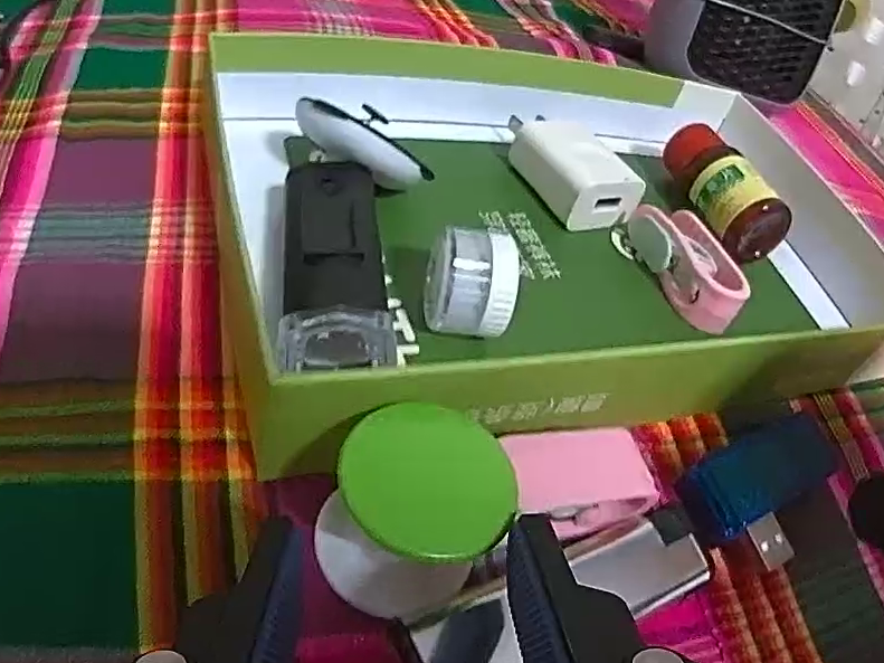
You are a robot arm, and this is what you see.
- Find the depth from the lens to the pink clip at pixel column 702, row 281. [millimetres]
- 200 millimetres
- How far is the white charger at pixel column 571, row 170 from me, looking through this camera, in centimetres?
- 21.7 centimetres
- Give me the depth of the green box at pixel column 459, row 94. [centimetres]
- 24.6 centimetres
